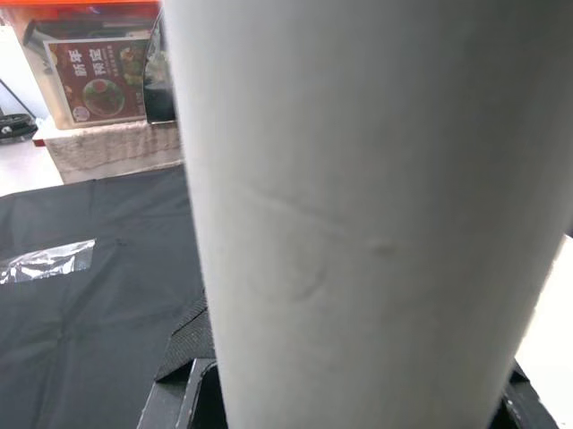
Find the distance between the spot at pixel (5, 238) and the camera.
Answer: It's roughly 47.0cm from the lens.
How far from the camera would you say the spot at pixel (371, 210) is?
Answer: 4.3cm.
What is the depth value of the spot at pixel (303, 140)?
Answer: 4.3cm.
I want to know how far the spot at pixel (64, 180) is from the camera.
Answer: The camera is 87.9cm from the spot at pixel (64, 180).
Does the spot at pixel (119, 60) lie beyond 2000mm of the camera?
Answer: nope
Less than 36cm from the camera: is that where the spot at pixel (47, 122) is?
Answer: nope
